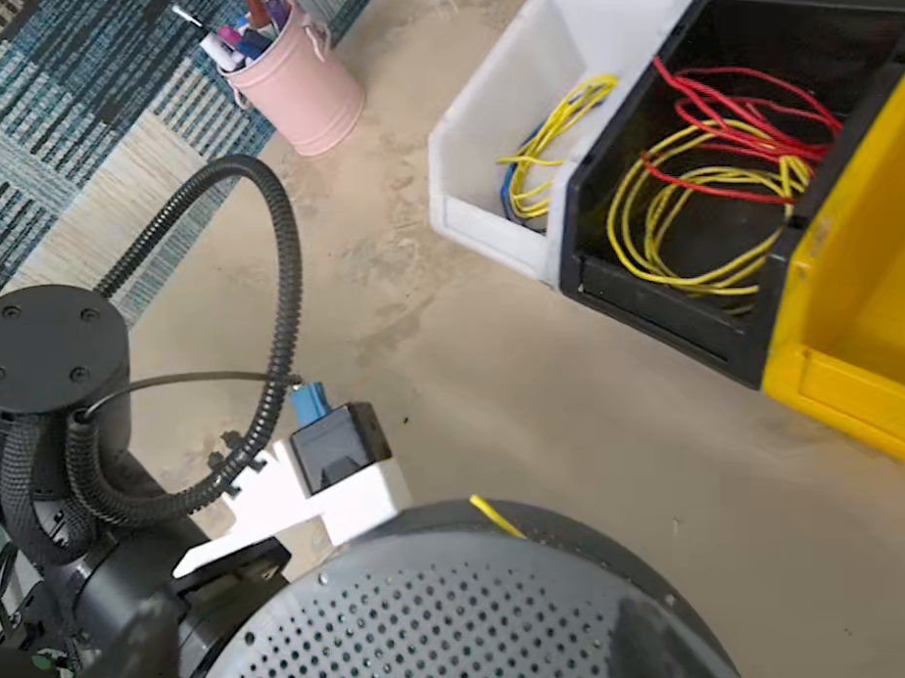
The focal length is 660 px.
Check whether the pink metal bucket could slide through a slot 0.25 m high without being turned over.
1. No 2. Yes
2
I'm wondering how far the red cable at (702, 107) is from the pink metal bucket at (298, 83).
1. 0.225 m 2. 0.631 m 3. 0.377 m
3
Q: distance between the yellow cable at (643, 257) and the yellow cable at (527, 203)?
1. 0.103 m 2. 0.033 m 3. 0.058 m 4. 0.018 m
1
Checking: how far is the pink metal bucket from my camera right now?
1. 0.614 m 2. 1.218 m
1
